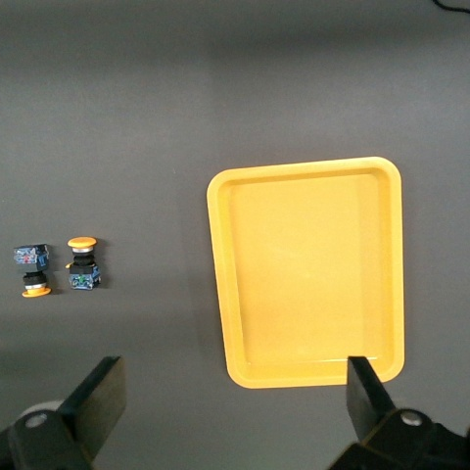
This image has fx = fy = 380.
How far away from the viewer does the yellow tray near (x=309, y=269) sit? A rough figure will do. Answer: 57 cm
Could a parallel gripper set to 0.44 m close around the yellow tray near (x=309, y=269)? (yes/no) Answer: Yes
